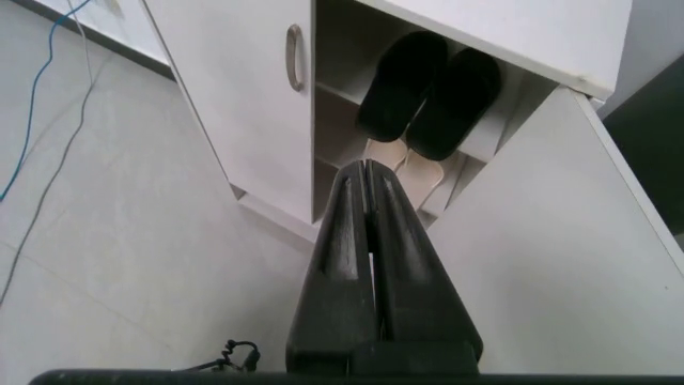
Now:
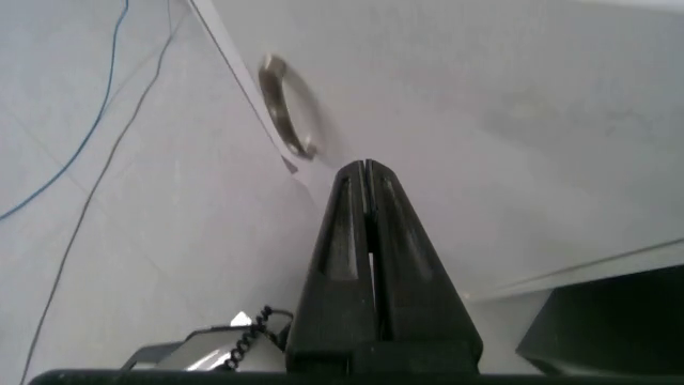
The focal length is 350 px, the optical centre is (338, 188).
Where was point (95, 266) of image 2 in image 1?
[36, 322]
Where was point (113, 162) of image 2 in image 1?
[43, 212]
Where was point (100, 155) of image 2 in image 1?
[26, 208]
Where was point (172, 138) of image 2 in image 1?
[109, 182]
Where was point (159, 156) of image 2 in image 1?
[97, 201]
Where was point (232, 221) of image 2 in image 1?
[185, 250]
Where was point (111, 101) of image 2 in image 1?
[31, 152]
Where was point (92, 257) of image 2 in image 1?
[30, 313]
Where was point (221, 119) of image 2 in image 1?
[159, 158]
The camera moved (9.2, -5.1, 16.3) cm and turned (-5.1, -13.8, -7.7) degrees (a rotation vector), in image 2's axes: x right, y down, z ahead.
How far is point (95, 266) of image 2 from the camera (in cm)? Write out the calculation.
In image 1: (36, 322)
Lens distortion: small
With the camera's turn undone = (36, 322) rotated by (5.1, 13.8, 7.7) degrees = (154, 241)
Shift in x = 154 - 95 = 59 px
Pixels from centre = 154 - 338 = -184 px
Depth = (focal length × move right - pixels from centre × move ahead) / shift = (350 × 9.2 - (-184) × 16.3) / 59 = (3220 - (-2999.2)) / 59 = 6219.2 / 59 = 105.4 cm
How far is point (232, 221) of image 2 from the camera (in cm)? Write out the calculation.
In image 1: (185, 250)
Lens distortion: small
With the camera's turn undone = (185, 250) rotated by (5.1, 13.8, 7.7) degrees = (274, 201)
Shift in x = 274 - 232 = 42 px
Pixels from centre = 274 - 338 = -64 px
Depth = (focal length × move right - pixels from centre × move ahead) / shift = (350 × 9.2 - (-64) × 16.3) / 42 = (3220 - (-1043.2)) / 42 = 4263.2 / 42 = 101.5 cm
